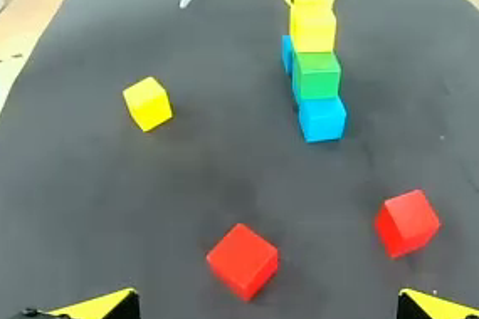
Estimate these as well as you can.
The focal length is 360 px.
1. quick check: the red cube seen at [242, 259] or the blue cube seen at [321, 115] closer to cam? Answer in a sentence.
Between the blue cube seen at [321, 115] and the red cube seen at [242, 259], the nearer to the camera turns out to be the red cube.
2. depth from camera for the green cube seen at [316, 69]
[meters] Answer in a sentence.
The range from the camera to the green cube seen at [316, 69] is 0.256 meters.
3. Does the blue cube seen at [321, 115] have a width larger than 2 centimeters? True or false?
true
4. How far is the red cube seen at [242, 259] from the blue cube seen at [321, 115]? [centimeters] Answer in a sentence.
The red cube seen at [242, 259] and the blue cube seen at [321, 115] sit about 13.0 centimeters from each other.
